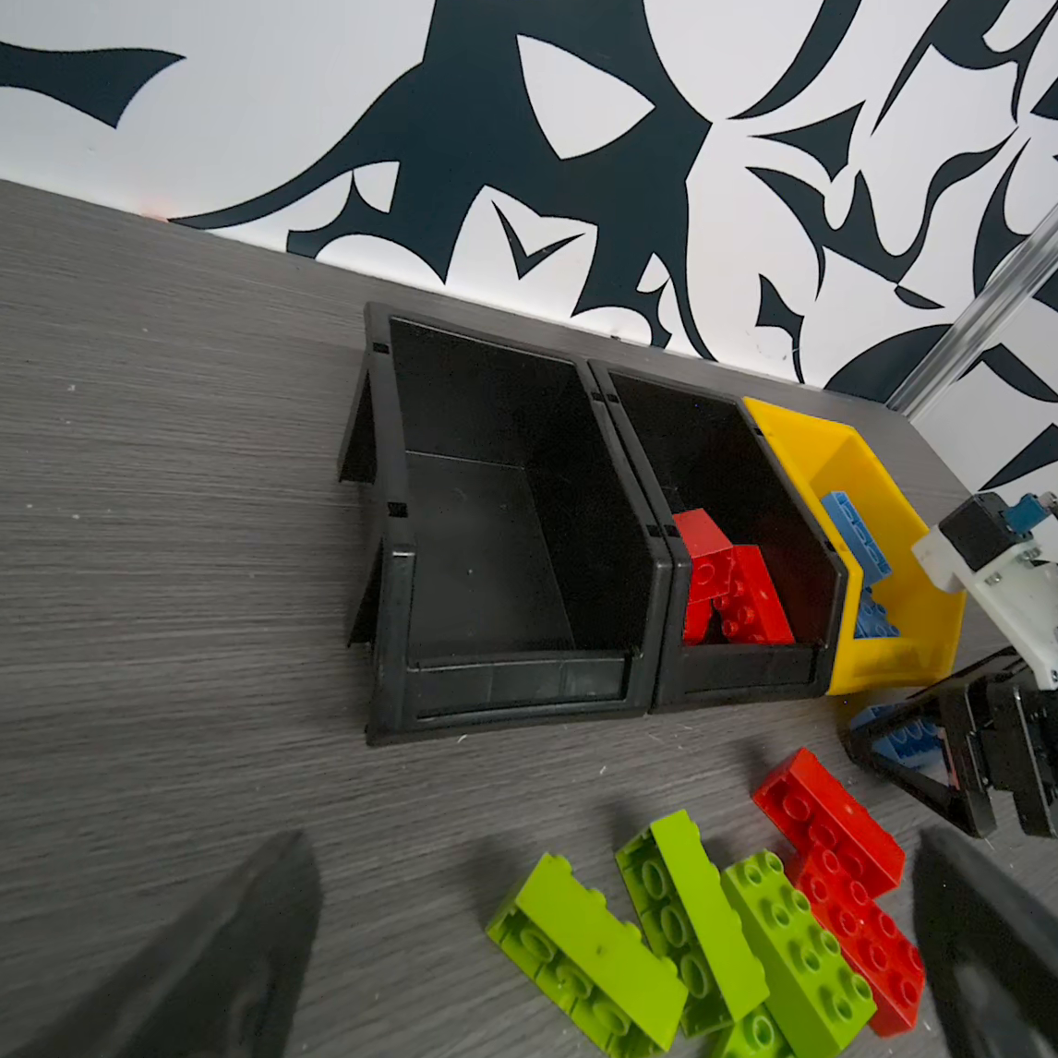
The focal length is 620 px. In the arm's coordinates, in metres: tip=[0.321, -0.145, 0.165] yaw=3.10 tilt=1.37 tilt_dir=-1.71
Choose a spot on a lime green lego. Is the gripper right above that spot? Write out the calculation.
Lime green lego: pixel (563, 938)
Spot straight below the gripper: below the image
Error right in the image ≈ 0.045 m
Error up in the image ≈ 0.035 m
Image right, in the arm's axes = (cos(yaw), sin(yaw)) = (cos(3.10), sin(3.10)) = (-0.999, 0.042)
Image up, in the arm's axes = (-sin(yaw), cos(yaw)) = (-0.042, -0.999)
Move = error right · image right + error up · image up = 0.045 · (-0.999, 0.042) + 0.035 · (-0.042, -0.999) = (-0.046, -0.033) m
New position = tip + move = (0.321, -0.145) + (-0.046, -0.033) = (0.275, -0.178) m
Distance to move = √((-0.046)² + (-0.033)²) = 0.057 m
Lined up (within 0.02 m)? 0.057 ≥ 0.02, so no
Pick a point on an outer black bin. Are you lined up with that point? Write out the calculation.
Outer black bin: pixel (521, 560)
Spot straight below the gripper: below the image
Error right in the image ≈ 0.020 m
Error up in the image ≈ 0.210 m
Image right, in the arm's axes = (cos(yaw), sin(yaw)) = (cos(3.10), sin(3.10)) = (-0.999, 0.042)
Image up, in the arm's axes = (-sin(yaw), cos(yaw)) = (-0.042, -0.999)
Move = error right · image right + error up · image up = 0.020 · (-0.999, 0.042) + 0.210 · (-0.042, -0.999) = (-0.029, -0.209) m
New position = tip + move = (0.321, -0.145) + (-0.029, -0.209) = (0.292, -0.354) m
Distance to move = √((-0.029)² + (-0.209)²) = 0.211 m
Lined up (within 0.02 m)? 0.211 ≥ 0.02, so no
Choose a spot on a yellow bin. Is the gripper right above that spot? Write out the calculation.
Yellow bin: pixel (828, 461)
Spot straight below the gripper: below the image
Error right in the image ≈ 0.237 m
Error up in the image ≈ 0.358 m
Image right, in the arm's axes = (cos(yaw), sin(yaw)) = (cos(3.10), sin(3.10)) = (-0.999, 0.042)
Image up, in the arm's axes = (-sin(yaw), cos(yaw)) = (-0.042, -0.999)
Move = error right · image right + error up · image up = 0.237 · (-0.999, 0.042) + 0.358 · (-0.042, -0.999) = (-0.252, -0.348) m
New position = tip + move = (0.321, -0.145) + (-0.252, -0.348) = (0.069, -0.493) m
Distance to move = √((-0.252)² + (-0.348)²) = 0.430 m
Lined up (within 0.02 m)? 0.430 ≥ 0.02, so no
